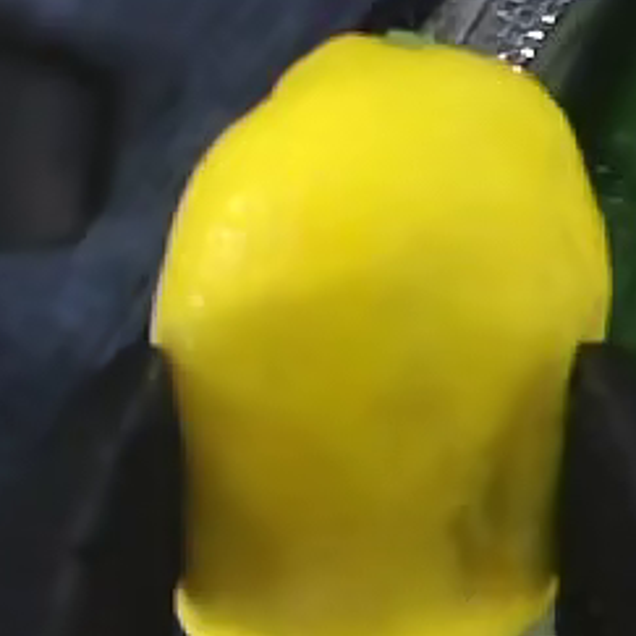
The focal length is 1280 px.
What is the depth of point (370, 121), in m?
0.105
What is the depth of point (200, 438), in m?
0.105
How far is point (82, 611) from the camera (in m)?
0.081
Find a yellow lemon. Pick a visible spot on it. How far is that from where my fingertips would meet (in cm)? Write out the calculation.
Where the fingertips would meet: at (366, 435), depth ≈ 12.1 cm
Yellow lemon: at (386, 289), depth ≈ 10.1 cm
Forward = object depth - fingertip depth = 10.1 - 12.1 = -2.0 cm
Right of the fingertips ≈ 0.2 cm
Down from the fingertips ≈ -1.6 cm
Distance = √(forward² + right² + down²) = √((-2.0)² + 0.2² + (-1.6)²) = 2.6 cm
